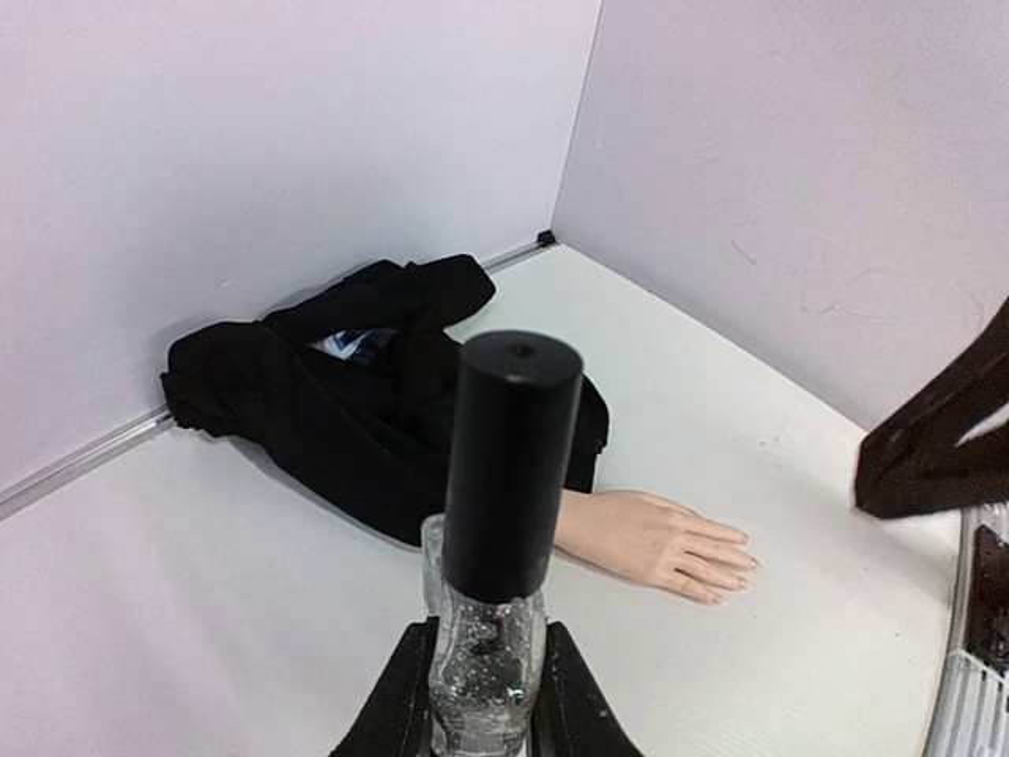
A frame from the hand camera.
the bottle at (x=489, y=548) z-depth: 6.5 centimeters.
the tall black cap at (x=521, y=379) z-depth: 5.7 centimeters.
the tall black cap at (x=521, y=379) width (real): 1.4 centimeters.
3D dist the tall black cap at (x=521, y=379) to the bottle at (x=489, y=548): 2.3 centimeters.
